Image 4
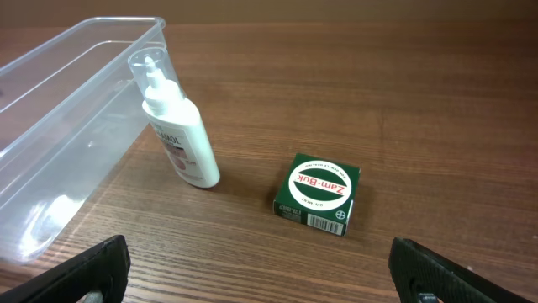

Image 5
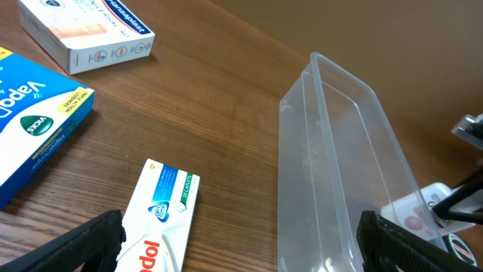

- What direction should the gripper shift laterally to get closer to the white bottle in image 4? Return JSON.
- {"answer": "left"}
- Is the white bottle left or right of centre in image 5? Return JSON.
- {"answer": "right"}
